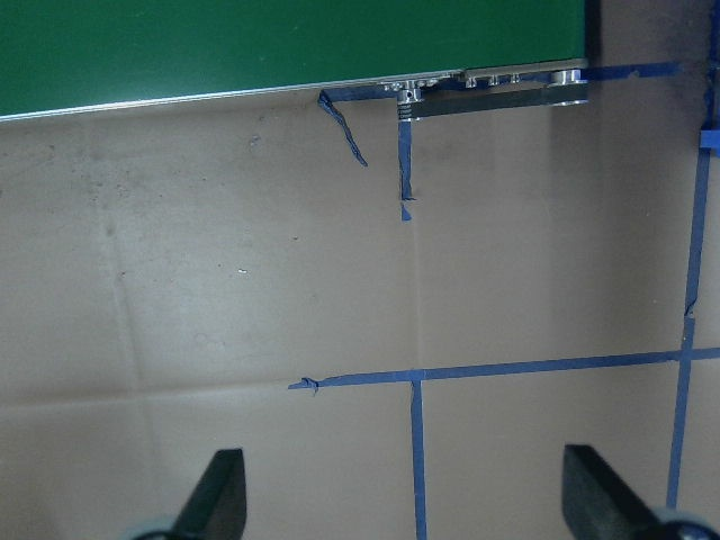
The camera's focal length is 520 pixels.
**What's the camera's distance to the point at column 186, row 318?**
around 0.450 m

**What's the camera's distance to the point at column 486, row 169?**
around 0.420 m

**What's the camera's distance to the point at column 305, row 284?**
around 0.443 m

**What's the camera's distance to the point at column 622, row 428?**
around 0.477 m

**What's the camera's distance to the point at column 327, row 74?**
around 0.333 m

